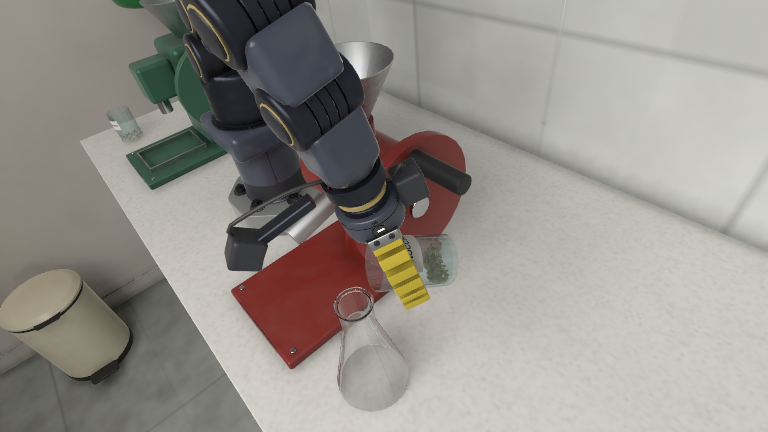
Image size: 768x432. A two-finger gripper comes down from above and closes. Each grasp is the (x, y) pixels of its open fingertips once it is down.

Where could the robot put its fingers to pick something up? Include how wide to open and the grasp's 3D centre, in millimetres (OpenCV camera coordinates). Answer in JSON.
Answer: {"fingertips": [[331, 341], [391, 323]], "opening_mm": 59, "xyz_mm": [-21, 112, 391]}

